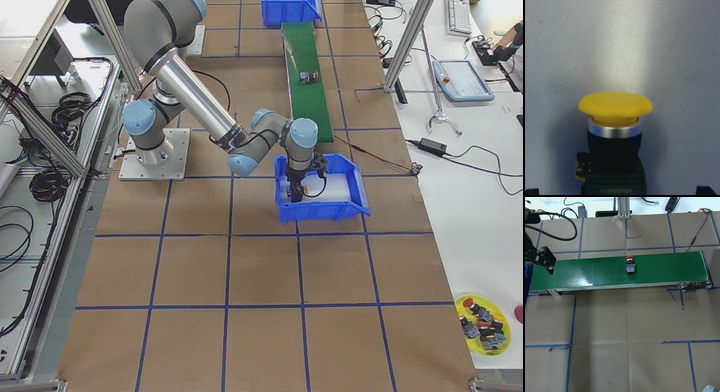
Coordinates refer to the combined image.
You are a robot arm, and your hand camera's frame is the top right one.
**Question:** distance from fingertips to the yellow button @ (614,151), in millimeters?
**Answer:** 41 mm

